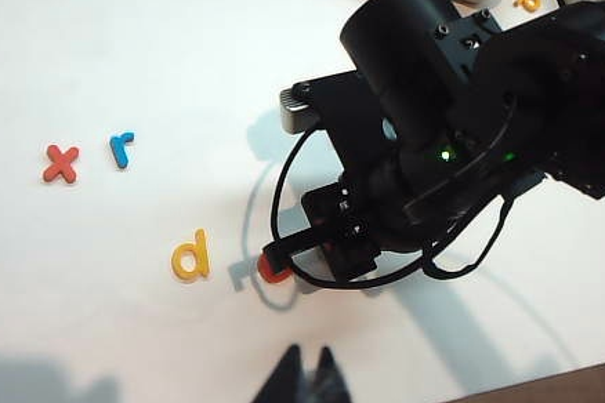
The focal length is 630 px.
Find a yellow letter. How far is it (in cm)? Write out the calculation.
Pixel: (191, 258)
Endpoints: (171, 257), (207, 254)
Span in pixels = √((207 - 171)² + (257 - 254)²) = 36 px
Physical span ≈ 2.3 cm
Distance from the camera = focal length × physical span / span in pixels = 630 × 2.3 / 36 = 40.2 cm
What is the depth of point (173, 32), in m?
0.496
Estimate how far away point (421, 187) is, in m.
0.318
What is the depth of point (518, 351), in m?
0.492
